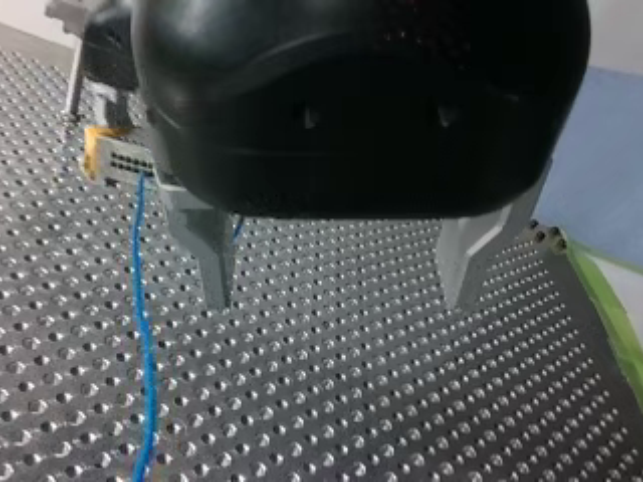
[request] In this image, is the spot at pixel (388,438) over 200 mm away from the camera? Return JSON.
[reply] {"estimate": true}
[request] In this image, is the spot at pixel (13,364) over 400 mm away from the camera? Return JSON.
[reply] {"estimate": false}
[request] In this image, is the spot at pixel (623,432) over 300 mm away from the camera? Return JSON.
[reply] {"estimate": true}
[request] In this image, is the spot at pixel (81,362) over 160 mm away from the camera? Return JSON.
[reply] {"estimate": true}
[request] In this image, is the spot at pixel (499,424) over 1000 mm away from the camera? Return JSON.
[reply] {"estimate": false}
[request] In this image, is the spot at pixel (25,47) over 400 mm away from the camera? Return JSON.
[reply] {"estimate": true}
